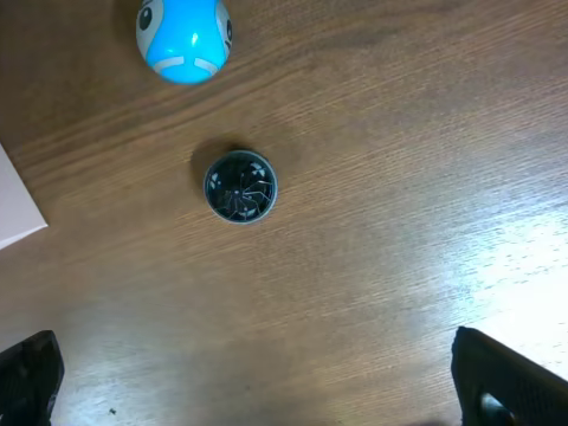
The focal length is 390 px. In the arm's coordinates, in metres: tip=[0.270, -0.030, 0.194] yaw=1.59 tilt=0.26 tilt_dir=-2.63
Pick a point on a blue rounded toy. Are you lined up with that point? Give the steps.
Blue rounded toy: at (182, 25)
Spot straight below the gripper: (281, 205)
Gap right in the image ~ -0.057 m
Gap up in the image ~ 0.114 m
Image right, in the arm's axes = (cos(yaw), sin(yaw)) = (cos(1.59), sin(1.59)) = (-0.019, 1.000)
Image up, in the arm's axes = (-sin(yaw), cos(yaw)) = (-1.000, -0.019)
Move = gap right * image right + gap up * image up = -0.057 * (-0.019, 1.000) + 0.114 * (-1.000, -0.019) = (-0.113, -0.059) m
New position = tip + move = (0.270, -0.030) + (-0.113, -0.059) = (0.157, -0.089) m
Distance to move = sqrt((-0.113)**2 + (-0.059)**2) = 0.127 m
Lined up (within 0.02 m)? 0.127 >= 0.02, so no
